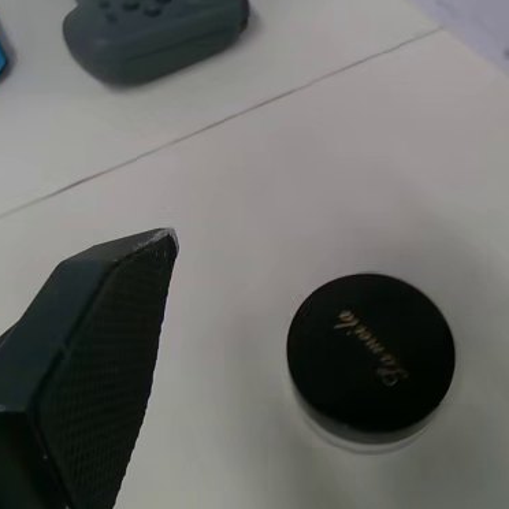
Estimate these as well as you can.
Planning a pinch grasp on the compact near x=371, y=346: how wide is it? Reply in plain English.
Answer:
It measures about 49 millimeters.
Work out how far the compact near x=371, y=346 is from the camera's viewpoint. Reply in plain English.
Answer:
About 159 millimeters from the camera.
